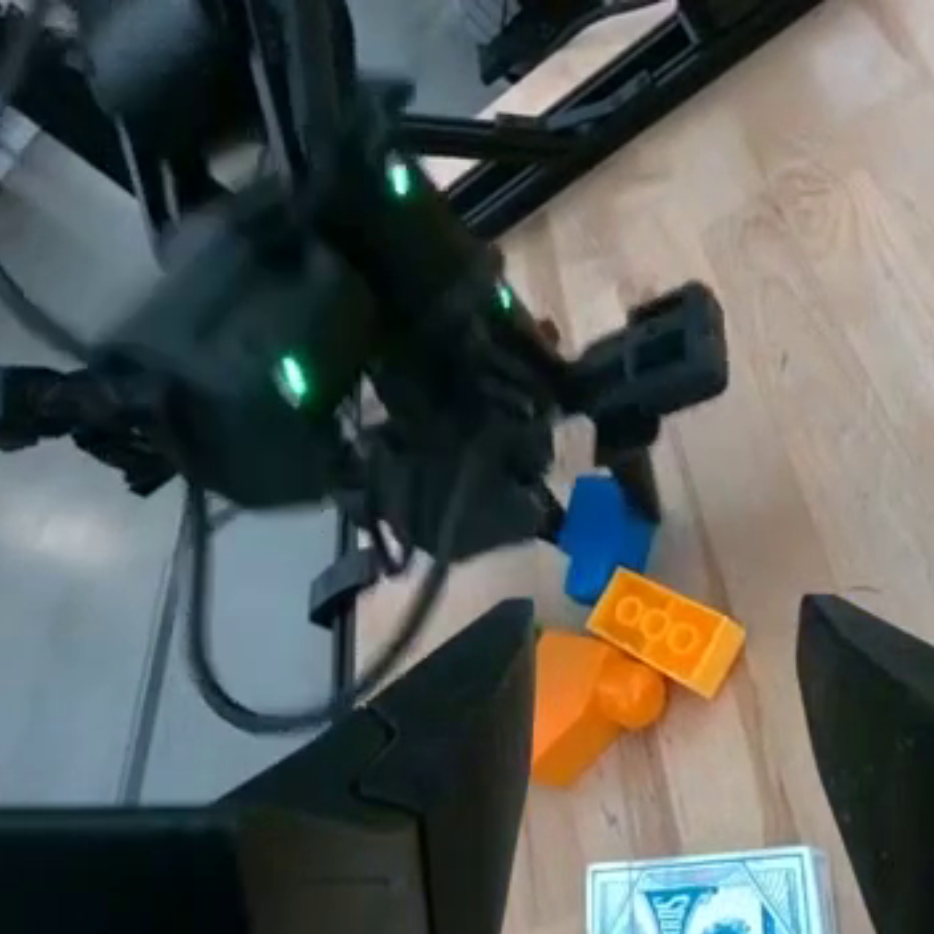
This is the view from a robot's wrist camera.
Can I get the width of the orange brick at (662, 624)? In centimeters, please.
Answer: About 3.2 cm
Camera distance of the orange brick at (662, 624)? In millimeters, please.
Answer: About 360 mm
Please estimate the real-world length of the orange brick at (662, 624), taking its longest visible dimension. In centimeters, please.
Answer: About 6.4 cm
